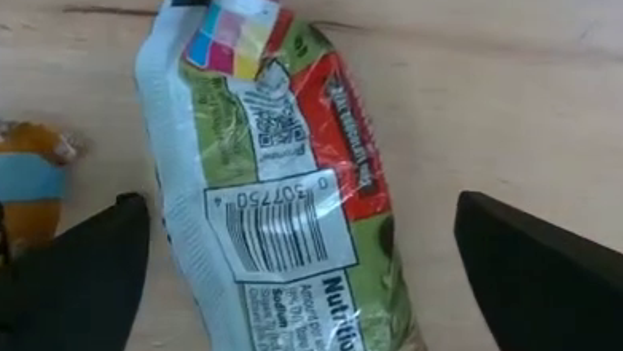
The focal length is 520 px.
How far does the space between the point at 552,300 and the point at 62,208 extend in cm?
8.8

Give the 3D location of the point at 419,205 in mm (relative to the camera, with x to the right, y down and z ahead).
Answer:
(24, 6, 118)

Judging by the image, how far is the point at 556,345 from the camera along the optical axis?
0.272 feet

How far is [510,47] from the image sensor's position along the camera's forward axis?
0.115 m

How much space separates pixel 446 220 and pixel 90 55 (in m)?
0.084

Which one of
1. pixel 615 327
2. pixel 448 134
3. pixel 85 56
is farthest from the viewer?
pixel 448 134

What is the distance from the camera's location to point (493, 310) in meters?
0.099

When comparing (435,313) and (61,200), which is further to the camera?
(435,313)

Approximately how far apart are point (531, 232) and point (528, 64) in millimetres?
46

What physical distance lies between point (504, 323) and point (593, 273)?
0.025 metres

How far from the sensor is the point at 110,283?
3.31 inches

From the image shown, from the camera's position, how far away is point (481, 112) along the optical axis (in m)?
0.117

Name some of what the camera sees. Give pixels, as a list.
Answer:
- granola bar [286, 265]

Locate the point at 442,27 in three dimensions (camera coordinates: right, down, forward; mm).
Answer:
(28, -31, 111)

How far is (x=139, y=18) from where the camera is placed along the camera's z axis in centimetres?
9.7

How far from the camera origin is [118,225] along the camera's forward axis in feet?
0.291

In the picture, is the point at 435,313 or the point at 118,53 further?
the point at 435,313

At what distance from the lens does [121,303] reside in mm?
90
